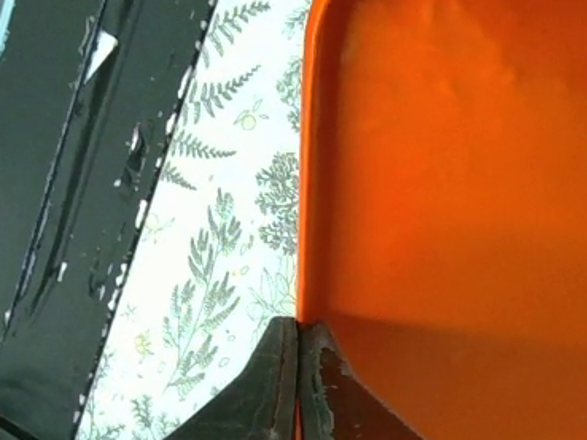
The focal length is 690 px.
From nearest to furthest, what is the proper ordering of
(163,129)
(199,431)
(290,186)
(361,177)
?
(199,431) < (361,177) < (290,186) < (163,129)

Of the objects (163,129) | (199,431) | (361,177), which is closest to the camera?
(199,431)

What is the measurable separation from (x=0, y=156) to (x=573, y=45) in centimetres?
33.8

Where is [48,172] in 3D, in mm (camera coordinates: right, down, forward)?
(-134, -26, 382)

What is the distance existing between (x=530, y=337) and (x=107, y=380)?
0.883 feet

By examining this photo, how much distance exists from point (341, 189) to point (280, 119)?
19.4 cm

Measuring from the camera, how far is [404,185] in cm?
14.5

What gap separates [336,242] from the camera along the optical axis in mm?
147

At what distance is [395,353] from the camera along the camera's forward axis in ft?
0.509

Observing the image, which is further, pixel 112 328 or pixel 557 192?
pixel 112 328

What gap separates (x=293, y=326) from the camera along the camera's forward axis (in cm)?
13.6

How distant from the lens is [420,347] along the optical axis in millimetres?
155

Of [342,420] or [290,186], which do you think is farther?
[290,186]

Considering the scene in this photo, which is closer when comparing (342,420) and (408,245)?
(342,420)

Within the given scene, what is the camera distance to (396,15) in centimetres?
13.6

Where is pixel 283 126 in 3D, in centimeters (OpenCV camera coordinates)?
(-0.4, -4.5, 33.2)

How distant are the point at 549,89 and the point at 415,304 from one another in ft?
0.175

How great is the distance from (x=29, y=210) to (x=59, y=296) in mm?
51

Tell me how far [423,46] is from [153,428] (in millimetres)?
281

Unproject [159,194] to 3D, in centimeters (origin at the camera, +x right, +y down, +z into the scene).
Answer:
(-6.9, -1.3, 35.8)

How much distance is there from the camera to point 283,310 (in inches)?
13.04

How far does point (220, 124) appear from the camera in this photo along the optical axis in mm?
345

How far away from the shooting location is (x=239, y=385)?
0.337ft
